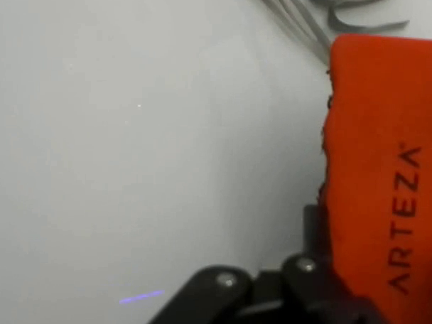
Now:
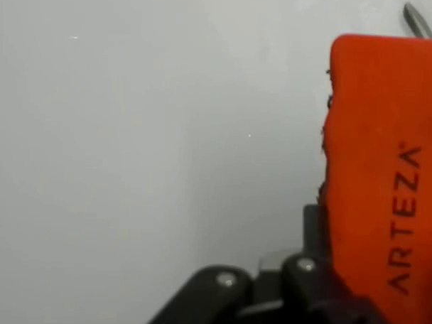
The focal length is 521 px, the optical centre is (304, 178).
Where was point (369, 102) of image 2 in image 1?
moved
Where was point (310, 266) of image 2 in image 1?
on the gripper
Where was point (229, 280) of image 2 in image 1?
on the gripper
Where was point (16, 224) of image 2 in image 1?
out of view
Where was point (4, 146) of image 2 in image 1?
out of view
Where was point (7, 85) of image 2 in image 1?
out of view
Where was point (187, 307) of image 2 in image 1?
on the gripper
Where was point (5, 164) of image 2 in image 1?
out of view
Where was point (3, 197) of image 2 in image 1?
out of view
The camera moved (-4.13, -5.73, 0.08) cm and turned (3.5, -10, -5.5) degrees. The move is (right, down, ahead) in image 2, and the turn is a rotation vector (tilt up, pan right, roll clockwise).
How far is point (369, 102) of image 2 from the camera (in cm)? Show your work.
Match in image 1: it moved, so can't triangulate
Estimated depth ≈ 15.4 cm
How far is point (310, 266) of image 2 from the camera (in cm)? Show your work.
Match in image 1: it moves with the camera, so can't triangulate
Estimated depth ≈ 12.4 cm
